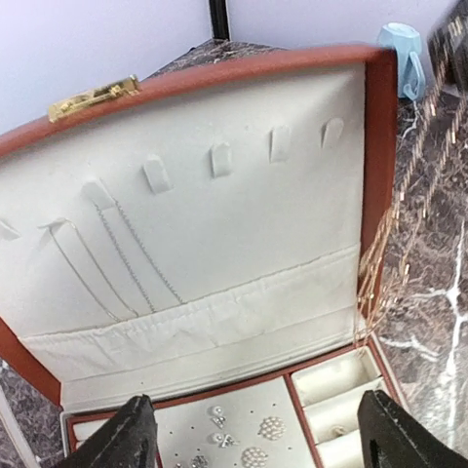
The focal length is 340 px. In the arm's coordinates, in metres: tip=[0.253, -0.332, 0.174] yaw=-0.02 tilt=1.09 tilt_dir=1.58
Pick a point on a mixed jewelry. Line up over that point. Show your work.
Mixed jewelry: at (271, 427)
Where the gripper would land: (269, 435)
Offset right in the picture ≈ 0.002 m
Offset up in the picture ≈ 0.005 m
Picture right, in the arm's axes = (cos(yaw), sin(yaw)) = (cos(-0.02), sin(-0.02)) = (1.000, -0.020)
Picture up, in the arm's axes = (-sin(yaw), cos(yaw)) = (0.020, 1.000)
Move = offset right * picture right + offset up * picture up = 0.002 * (1.000, -0.020) + 0.005 * (0.020, 1.000) = (0.002, 0.005) m
Target = tip + move = (0.253, -0.332) + (0.002, 0.005) = (0.255, -0.327) m
Distance to move = sqrt(0.002^2 + 0.005^2) = 0.005 m
Already lined up (within 0.02 m)? 0.005 < 0.02, so yes
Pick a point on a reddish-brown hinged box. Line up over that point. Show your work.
Reddish-brown hinged box: at (381, 146)
Where the gripper would land: (269, 435)
Offset right in the picture ≈ 0.059 m
Offset up in the picture ≈ 0.103 m
Picture right, in the arm's axes = (cos(yaw), sin(yaw)) = (cos(-0.02), sin(-0.02)) = (1.000, -0.020)
Picture up, in the arm's axes = (-sin(yaw), cos(yaw)) = (0.020, 1.000)
Move = offset right * picture right + offset up * picture up = 0.059 * (1.000, -0.020) + 0.103 * (0.020, 1.000) = (0.061, 0.102) m
Target = tip + move = (0.253, -0.332) + (0.061, 0.102) = (0.314, -0.230) m
Distance to move = sqrt(0.061^2 + 0.102^2) = 0.119 m
Already lined up (within 0.02 m)? 0.119 >= 0.02, so no
